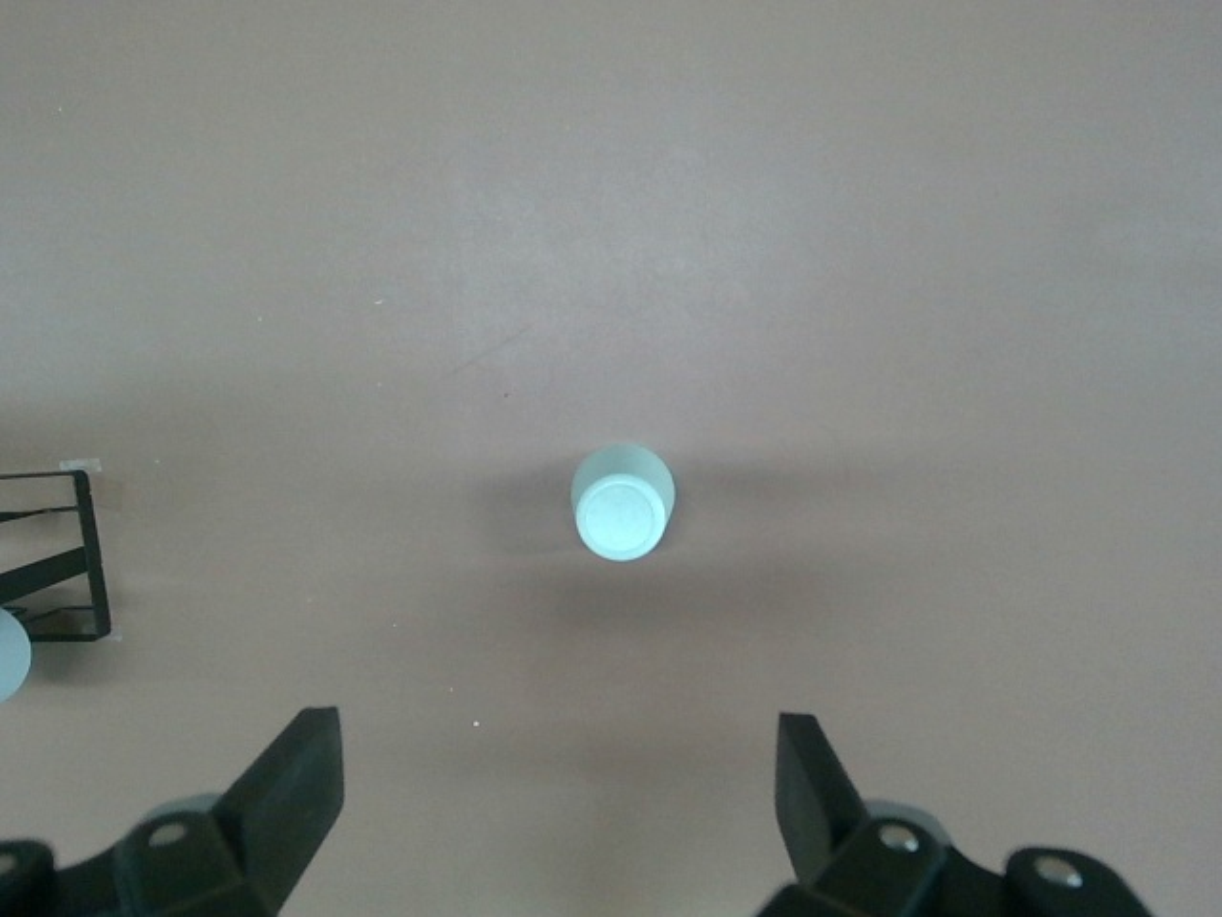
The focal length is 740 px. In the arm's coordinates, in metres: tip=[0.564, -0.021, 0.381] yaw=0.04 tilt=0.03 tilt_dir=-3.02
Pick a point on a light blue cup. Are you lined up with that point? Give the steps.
Light blue cup: at (621, 482)
Going straight down, the gripper lands at: (608, 503)
Gap right in the picture ≈ 0.008 m
Gap up in the picture ≈ 0.013 m
Picture right, in the arm's axes = (cos(yaw), sin(yaw)) = (cos(0.04), sin(0.04)) = (0.999, 0.040)
Picture up, in the arm's axes = (-sin(yaw), cos(yaw)) = (-0.040, 0.999)
Move = gap right × picture right + gap up × picture up = 0.008 × (0.999, 0.040) + 0.013 × (-0.040, 0.999) = (0.007, 0.013) m
Target = tip + move = (0.564, -0.021) + (0.007, 0.013) = (0.571, -0.008) m
Distance to move = √(0.007² + 0.013²) = 0.015 m
Lined up (within 0.02 m)? 0.015 < 0.02, so yes
